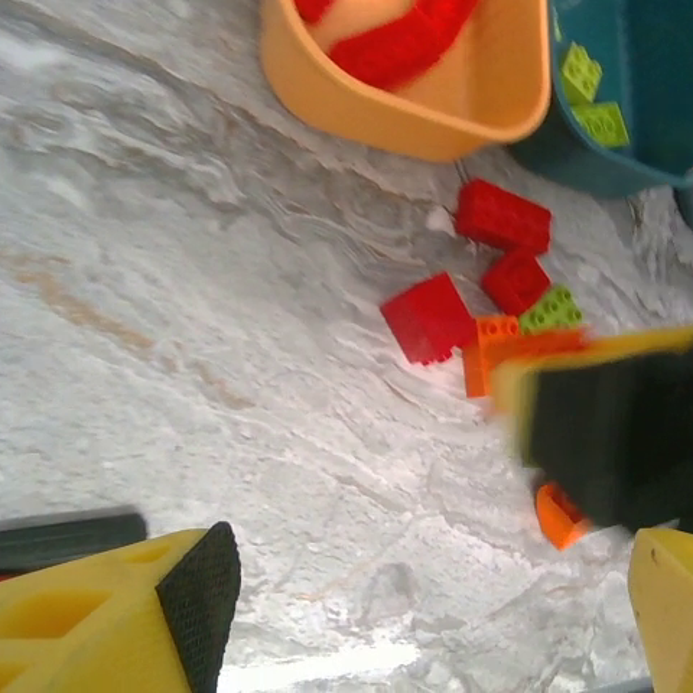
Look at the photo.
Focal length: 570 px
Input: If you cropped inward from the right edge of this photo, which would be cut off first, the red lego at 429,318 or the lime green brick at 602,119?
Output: the lime green brick
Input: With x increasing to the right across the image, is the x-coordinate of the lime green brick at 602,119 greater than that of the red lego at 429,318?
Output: yes
